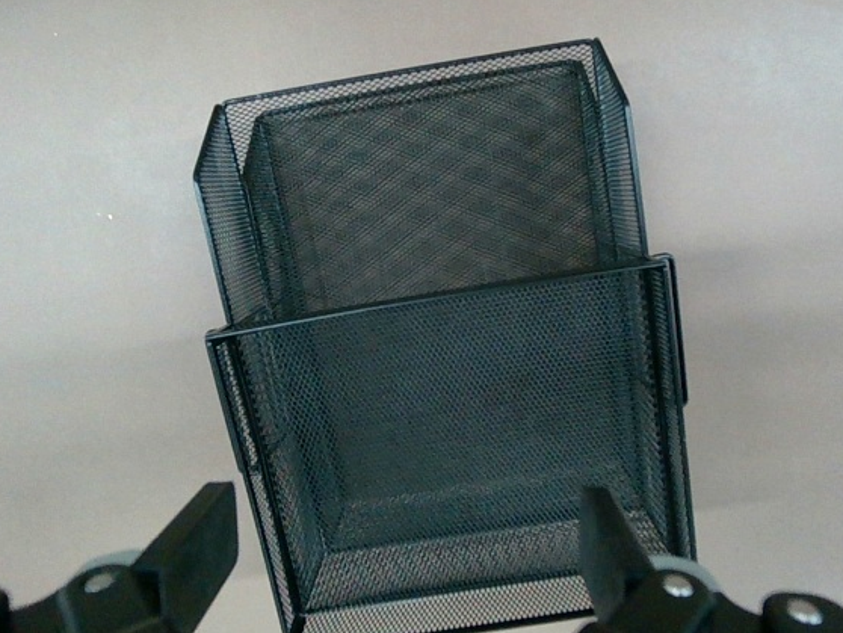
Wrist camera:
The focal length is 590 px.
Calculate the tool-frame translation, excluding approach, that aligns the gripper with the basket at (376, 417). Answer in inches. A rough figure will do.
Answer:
left by 2 / down by 3
